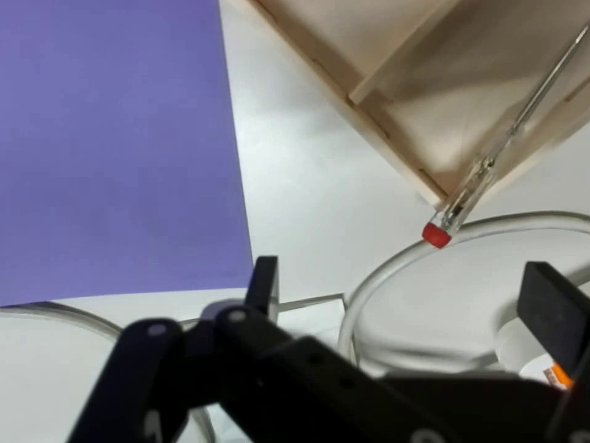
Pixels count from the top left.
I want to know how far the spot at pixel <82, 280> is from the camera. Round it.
12 inches.
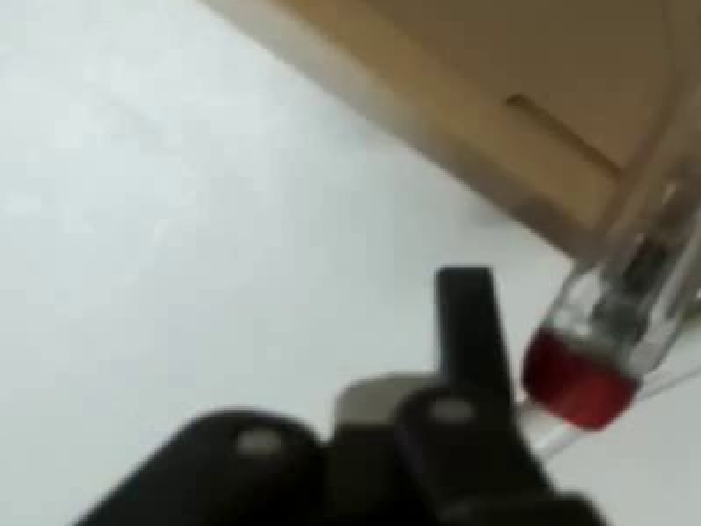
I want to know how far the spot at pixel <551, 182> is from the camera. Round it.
7 inches.
